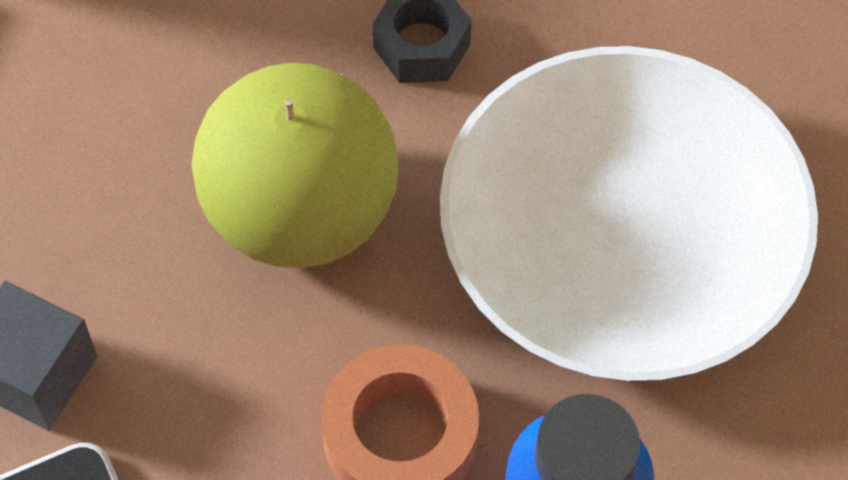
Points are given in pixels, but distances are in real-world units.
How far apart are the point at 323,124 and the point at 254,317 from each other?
81mm

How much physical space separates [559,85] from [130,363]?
0.18 meters

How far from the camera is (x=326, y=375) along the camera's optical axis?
2.216ft

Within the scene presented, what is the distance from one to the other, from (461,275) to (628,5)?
0.15 metres

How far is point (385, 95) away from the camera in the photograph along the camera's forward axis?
28.62 inches

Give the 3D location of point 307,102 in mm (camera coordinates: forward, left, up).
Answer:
(649, 39, 46)

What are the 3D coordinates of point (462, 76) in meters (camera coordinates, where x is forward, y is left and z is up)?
(0.731, -0.015, 0.062)

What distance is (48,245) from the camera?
69.8cm

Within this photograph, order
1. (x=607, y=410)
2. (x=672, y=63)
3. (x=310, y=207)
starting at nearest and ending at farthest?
1. (x=607, y=410)
2. (x=310, y=207)
3. (x=672, y=63)

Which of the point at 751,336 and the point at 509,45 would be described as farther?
the point at 509,45

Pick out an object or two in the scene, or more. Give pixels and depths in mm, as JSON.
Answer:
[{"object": "nut", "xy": [426, 57], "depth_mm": 715}]

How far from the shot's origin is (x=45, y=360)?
643mm

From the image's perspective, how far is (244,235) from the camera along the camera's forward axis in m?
0.66

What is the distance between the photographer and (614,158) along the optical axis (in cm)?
71.1

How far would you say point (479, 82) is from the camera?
73.0 centimetres

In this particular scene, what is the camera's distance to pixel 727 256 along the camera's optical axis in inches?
27.22

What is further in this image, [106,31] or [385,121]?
[106,31]

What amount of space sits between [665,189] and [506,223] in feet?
0.20
